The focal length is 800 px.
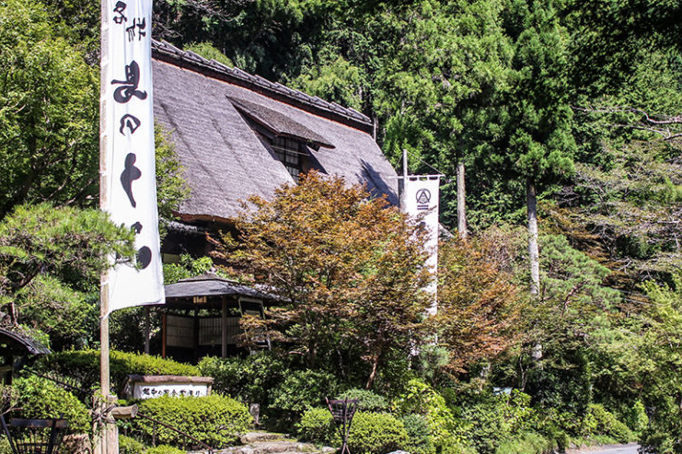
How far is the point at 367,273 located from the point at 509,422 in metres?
9.99

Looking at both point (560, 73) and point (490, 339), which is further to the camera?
point (490, 339)

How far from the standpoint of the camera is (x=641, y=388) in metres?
30.9

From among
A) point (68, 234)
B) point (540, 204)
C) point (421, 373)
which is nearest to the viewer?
point (68, 234)

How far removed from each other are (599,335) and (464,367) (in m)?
6.47

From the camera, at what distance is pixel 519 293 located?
25980 mm

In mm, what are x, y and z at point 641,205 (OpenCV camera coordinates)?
(9227, -651, 24574)

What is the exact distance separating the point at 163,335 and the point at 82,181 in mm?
5354

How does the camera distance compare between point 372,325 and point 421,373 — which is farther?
point 421,373

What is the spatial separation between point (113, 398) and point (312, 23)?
101ft

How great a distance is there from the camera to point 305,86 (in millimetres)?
37161

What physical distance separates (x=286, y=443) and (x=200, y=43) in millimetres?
25714

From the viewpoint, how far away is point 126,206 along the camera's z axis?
10673 millimetres

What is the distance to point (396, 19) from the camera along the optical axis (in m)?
28.4

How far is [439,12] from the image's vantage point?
1106 inches

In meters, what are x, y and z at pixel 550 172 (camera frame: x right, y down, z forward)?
(7.46, -1.93, 28.42)

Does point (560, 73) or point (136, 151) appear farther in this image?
point (136, 151)

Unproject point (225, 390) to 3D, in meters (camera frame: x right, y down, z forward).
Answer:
(-2.35, 3.34, 16.39)

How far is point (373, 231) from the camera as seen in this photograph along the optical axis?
16525mm

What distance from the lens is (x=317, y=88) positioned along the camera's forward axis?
36810 mm

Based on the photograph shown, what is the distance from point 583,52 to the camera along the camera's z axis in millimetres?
6151

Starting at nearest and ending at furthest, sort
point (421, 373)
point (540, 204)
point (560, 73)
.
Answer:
1. point (560, 73)
2. point (421, 373)
3. point (540, 204)

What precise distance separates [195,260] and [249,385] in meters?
5.00
